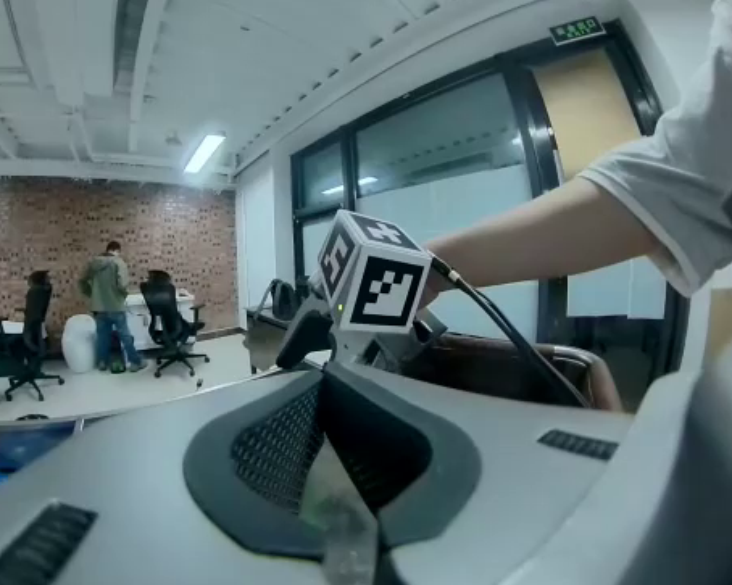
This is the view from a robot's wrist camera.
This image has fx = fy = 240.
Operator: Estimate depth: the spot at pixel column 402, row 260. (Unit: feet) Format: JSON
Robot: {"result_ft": 0.6}
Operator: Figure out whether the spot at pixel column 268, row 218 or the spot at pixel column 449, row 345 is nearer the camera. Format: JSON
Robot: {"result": "spot at pixel column 449, row 345"}
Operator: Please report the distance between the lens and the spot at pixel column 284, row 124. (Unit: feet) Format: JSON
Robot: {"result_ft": 7.2}
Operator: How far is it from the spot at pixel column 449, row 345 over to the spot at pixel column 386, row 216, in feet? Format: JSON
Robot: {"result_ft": 5.8}
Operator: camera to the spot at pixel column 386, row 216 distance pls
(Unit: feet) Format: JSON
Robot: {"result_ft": 7.0}
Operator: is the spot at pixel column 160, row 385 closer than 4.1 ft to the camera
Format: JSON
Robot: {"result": false}
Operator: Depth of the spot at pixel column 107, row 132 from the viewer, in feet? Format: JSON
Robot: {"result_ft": 4.6}
